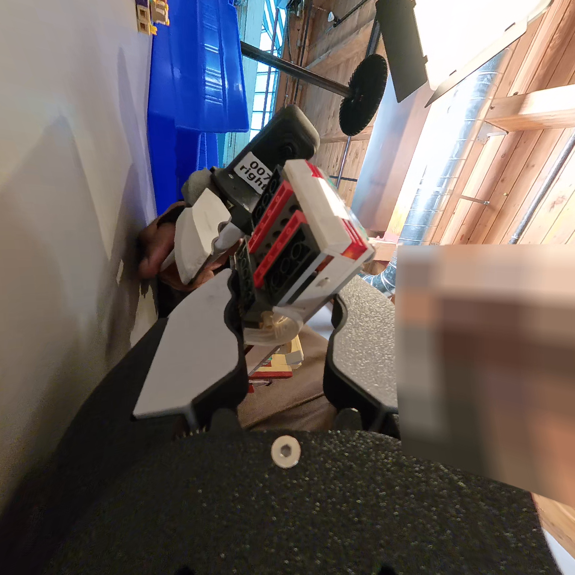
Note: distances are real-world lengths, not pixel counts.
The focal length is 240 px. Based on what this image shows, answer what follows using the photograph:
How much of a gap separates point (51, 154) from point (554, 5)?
338.6 centimetres

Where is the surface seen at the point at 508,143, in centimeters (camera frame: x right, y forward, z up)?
(188.9, 205.7, 123.2)

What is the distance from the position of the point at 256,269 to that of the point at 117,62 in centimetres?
14.2

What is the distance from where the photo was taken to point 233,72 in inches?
11.78

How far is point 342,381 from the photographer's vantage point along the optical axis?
69mm

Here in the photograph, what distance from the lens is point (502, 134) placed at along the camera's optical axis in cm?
205.8

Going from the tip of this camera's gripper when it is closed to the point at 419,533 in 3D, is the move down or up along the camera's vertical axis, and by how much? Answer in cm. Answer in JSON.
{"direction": "down", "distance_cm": 5.0}

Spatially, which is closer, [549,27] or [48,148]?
[48,148]

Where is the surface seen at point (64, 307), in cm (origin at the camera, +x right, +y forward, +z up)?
(-6.9, 7.5, -0.6)

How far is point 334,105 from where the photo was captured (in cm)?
440.8

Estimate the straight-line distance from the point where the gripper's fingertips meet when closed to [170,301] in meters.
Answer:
0.203

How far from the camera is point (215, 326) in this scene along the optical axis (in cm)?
8.7

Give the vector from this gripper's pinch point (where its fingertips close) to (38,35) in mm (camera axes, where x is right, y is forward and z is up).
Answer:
(-61, -84, 53)

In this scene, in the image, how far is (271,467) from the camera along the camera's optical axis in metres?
0.047

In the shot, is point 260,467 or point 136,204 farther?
point 136,204

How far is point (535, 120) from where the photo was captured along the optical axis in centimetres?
173.7

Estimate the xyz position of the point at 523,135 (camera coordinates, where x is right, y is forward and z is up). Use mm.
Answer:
(1925, 1964, 1240)

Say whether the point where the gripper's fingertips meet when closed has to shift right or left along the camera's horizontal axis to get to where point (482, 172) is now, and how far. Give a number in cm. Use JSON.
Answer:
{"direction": "right", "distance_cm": 180.8}

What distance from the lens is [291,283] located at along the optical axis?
9.3cm

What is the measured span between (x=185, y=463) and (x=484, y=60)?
724 mm

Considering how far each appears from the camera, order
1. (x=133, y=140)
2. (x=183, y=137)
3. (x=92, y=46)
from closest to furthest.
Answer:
(x=92, y=46) → (x=133, y=140) → (x=183, y=137)

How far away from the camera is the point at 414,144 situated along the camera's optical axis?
7.402 ft

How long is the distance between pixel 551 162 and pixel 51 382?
9.426ft

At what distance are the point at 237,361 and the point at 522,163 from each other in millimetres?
2908

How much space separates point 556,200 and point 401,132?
128.3 centimetres

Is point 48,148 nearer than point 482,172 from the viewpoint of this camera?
Yes

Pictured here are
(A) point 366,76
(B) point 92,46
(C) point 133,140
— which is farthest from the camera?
(A) point 366,76
